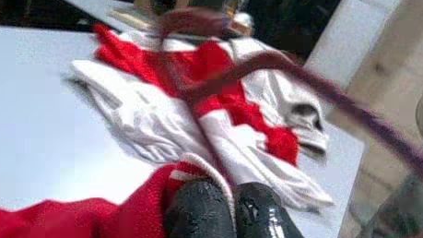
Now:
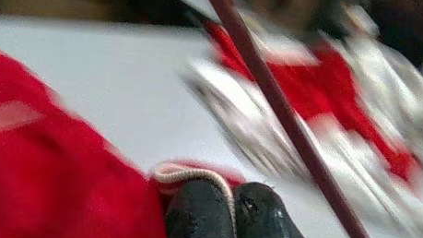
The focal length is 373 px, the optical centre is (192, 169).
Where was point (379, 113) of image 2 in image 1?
[261, 100]
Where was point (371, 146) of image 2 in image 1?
[254, 129]
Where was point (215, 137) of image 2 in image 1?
[102, 132]
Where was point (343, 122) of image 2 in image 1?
[227, 109]
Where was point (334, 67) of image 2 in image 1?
[217, 60]
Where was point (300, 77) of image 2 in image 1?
[187, 70]
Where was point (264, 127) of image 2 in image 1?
[150, 118]
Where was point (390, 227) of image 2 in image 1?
hidden
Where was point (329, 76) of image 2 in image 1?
[212, 68]
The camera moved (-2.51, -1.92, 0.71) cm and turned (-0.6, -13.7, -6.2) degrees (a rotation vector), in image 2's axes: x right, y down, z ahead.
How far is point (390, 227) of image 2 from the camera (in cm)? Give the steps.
Match in image 1: hidden, so can't triangulate
Estimated depth ≈ 52.3 cm
